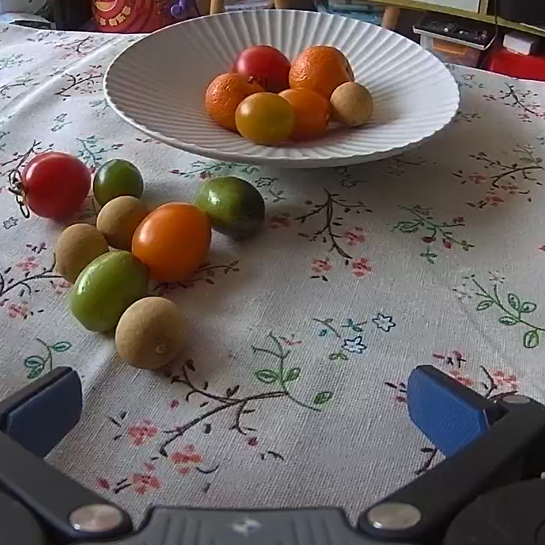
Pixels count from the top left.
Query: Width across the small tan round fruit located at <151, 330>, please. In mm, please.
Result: About 28 millimeters.
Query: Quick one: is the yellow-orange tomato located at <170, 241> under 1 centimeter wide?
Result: No.
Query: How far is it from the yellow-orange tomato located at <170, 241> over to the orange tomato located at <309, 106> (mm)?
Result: About 120 millimeters.
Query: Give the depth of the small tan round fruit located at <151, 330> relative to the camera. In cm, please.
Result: About 17.7 centimeters.
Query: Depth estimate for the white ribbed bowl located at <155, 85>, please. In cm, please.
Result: About 29.6 centimeters.
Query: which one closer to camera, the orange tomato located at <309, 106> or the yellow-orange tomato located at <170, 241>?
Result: The yellow-orange tomato.
